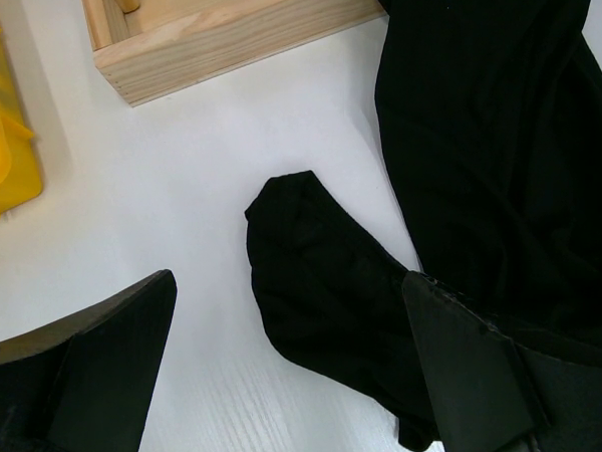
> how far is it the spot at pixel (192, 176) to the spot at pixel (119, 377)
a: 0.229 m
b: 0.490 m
a
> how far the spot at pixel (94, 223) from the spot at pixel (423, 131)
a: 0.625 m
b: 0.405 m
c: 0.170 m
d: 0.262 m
d
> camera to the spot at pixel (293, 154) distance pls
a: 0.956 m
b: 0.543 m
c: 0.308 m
c
